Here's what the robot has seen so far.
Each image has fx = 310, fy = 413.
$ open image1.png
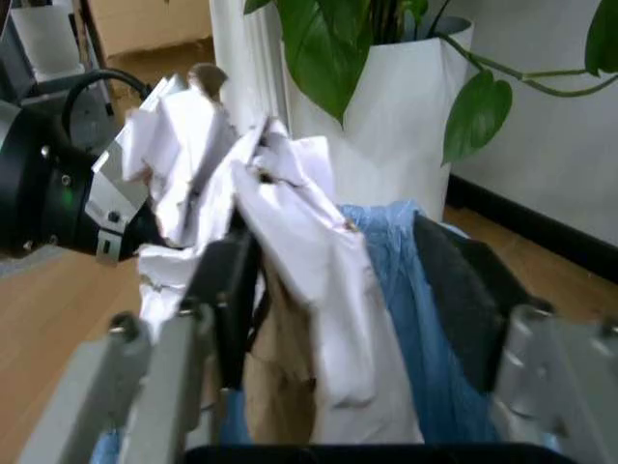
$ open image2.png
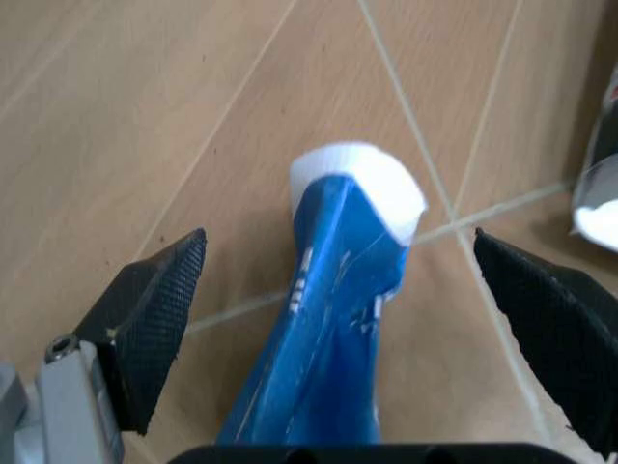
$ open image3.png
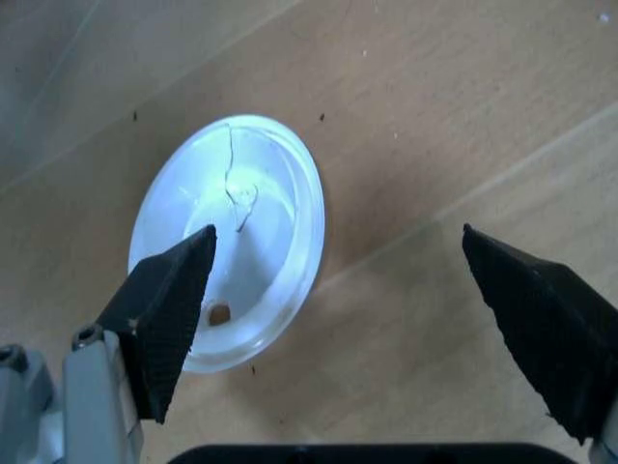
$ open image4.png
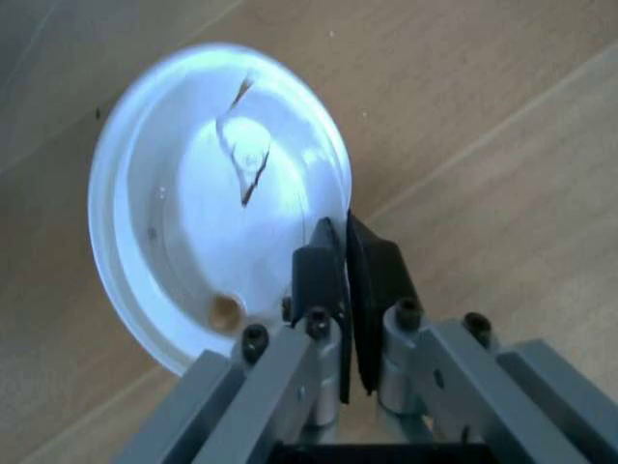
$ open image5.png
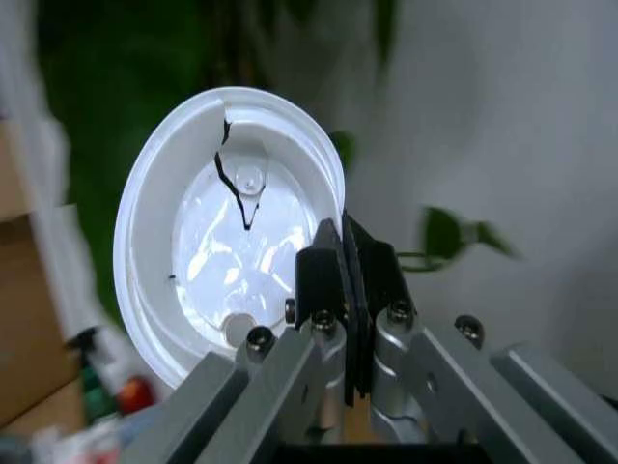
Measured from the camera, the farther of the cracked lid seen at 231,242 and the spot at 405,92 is the spot at 405,92.
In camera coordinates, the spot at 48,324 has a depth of 0.81 m.
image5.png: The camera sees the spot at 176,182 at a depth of 0.16 m.
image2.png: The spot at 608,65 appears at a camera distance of 0.19 m.
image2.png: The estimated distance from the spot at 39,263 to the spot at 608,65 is 0.34 m.
